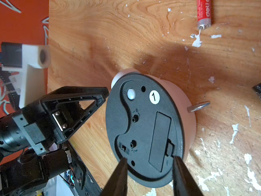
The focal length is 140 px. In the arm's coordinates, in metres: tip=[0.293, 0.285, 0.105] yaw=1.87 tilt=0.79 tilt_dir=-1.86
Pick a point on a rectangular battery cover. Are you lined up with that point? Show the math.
Rectangular battery cover: pixel (159, 139)
Where the gripper would land if lowered straight down: (178, 145)
Gap right in the picture ≈ -0.020 m
Gap up in the picture ≈ 0.000 m
Picture right, in the arm's axes = (cos(yaw), sin(yaw)) = (cos(1.87), sin(1.87)) = (-0.295, 0.956)
Picture up, in the arm's axes = (-sin(yaw), cos(yaw)) = (-0.956, -0.295)
Move = gap right × picture right + gap up × picture up = -0.020 × (-0.295, 0.956) + 0.000 × (-0.956, -0.295) = (0.006, -0.019) m
Target = tip + move = (0.293, 0.285) + (0.006, -0.019) = (0.299, 0.266) m
Distance to move = √(0.006² + (-0.019)²) = 0.01992 m
Lined up (within 0.02 m)? 0.01992 < 0.02, so yes
